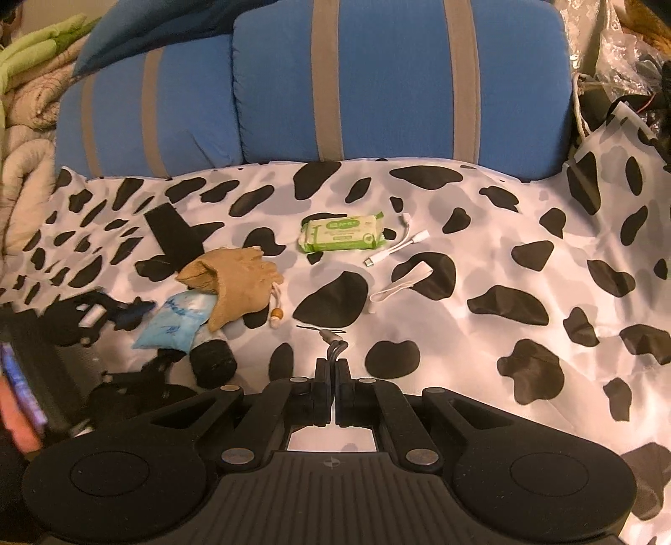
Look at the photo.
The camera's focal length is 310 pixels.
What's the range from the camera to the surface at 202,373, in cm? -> Approx. 26.3 centimetres.
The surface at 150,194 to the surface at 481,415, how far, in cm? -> Approx. 71.3 centimetres.
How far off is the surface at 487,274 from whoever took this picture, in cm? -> Approx. 30.3 centimetres.
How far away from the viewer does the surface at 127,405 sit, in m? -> Approx. 0.211 metres.
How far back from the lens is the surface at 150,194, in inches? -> Approx. 22.9 inches.
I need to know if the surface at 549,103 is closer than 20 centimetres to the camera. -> No.
